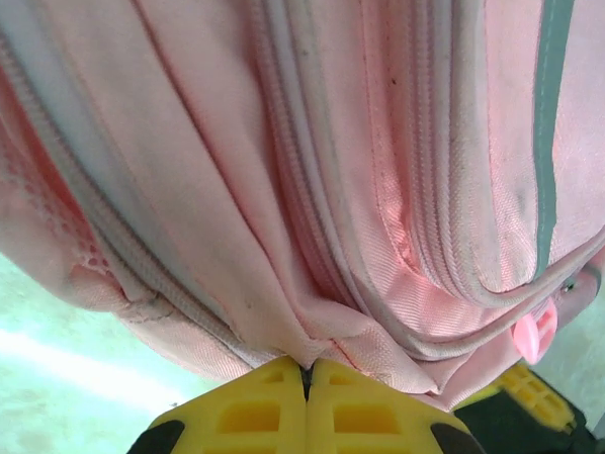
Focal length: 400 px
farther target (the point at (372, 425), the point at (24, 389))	the point at (24, 389)
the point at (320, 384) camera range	0.077 meters
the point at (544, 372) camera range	0.461 meters
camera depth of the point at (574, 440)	0.201 meters
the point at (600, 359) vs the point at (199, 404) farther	the point at (600, 359)
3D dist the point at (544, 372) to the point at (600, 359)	0.150 meters
